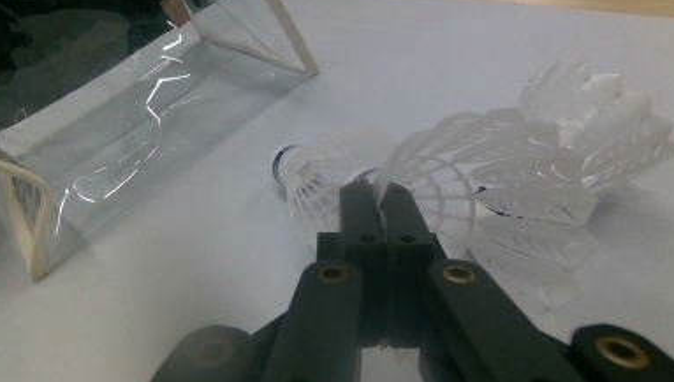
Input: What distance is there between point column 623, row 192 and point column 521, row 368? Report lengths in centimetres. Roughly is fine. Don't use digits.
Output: sixteen centimetres
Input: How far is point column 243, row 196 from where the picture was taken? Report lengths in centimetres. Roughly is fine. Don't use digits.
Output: twenty-four centimetres
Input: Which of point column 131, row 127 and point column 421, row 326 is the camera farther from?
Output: point column 131, row 127
